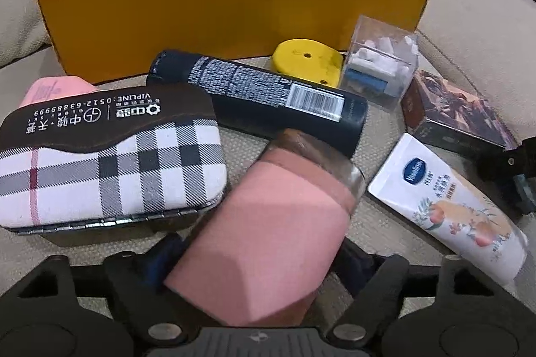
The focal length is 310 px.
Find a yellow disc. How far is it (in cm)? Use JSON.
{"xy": [304, 59], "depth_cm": 19.9}
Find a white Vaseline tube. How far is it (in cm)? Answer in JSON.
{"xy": [415, 183], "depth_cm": 16.0}
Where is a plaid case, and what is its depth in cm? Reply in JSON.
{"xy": [171, 166], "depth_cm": 10.8}
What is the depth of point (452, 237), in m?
0.14
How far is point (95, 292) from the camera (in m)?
0.08
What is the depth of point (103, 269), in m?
0.09
